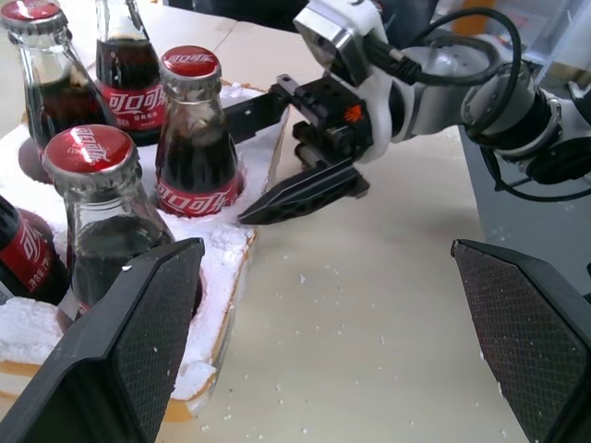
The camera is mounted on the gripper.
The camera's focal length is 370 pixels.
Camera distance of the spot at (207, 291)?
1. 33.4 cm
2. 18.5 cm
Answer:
2. 18.5 cm
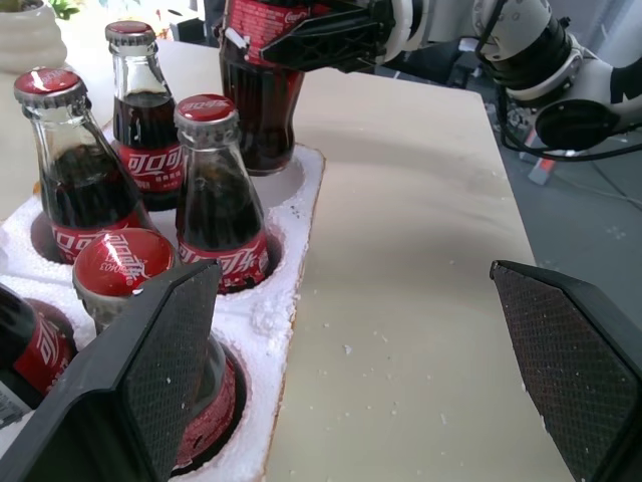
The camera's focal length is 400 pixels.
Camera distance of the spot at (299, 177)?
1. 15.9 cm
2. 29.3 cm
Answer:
2. 29.3 cm
